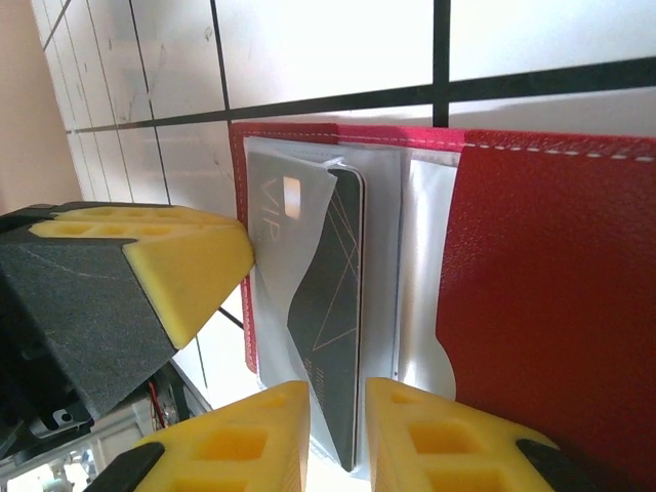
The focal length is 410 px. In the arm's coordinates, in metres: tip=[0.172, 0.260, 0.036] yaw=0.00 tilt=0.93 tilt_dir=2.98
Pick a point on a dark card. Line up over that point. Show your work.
Dark card: pixel (333, 308)
Spot straight below the gripper: (375, 379)
Offset right in the image ≈ -0.013 m
Offset up in the image ≈ 0.016 m
Image right, in the arm's axes = (cos(yaw), sin(yaw)) = (cos(0.00), sin(0.00)) = (1.000, 0.000)
Image up, in the arm's axes = (-sin(yaw), cos(yaw)) = (0.000, 1.000)
Move = offset right × image right + offset up × image up = -0.013 × (1.000, 0.000) + 0.016 × (0.000, 1.000) = (-0.013, 0.016) m
Target = tip + move = (0.172, 0.260) + (-0.013, 0.016) = (0.159, 0.276) m
Distance to move = √((-0.013)² + 0.016²) = 0.021 m
Lined up before the move (within 0.02 m)? 0.021 ≥ 0.02, so no
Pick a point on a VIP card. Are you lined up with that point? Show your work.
VIP card: pixel (282, 205)
Spot straight below the gripper: (375, 379)
Offset right in the image ≈ -0.037 m
Offset up in the image ≈ 0.038 m
Image right, in the arm's axes = (cos(yaw), sin(yaw)) = (cos(0.00), sin(0.00)) = (1.000, 0.000)
Image up, in the arm's axes = (-sin(yaw), cos(yaw)) = (0.000, 1.000)
Move = offset right × image right + offset up × image up = -0.037 × (1.000, 0.000) + 0.038 × (0.000, 1.000) = (-0.037, 0.038) m
Target = tip + move = (0.172, 0.260) + (-0.037, 0.038) = (0.135, 0.298) m
Distance to move = √((-0.037)² + 0.038²) = 0.053 m
Lined up (within 0.02 m)? 0.053 ≥ 0.02, so no
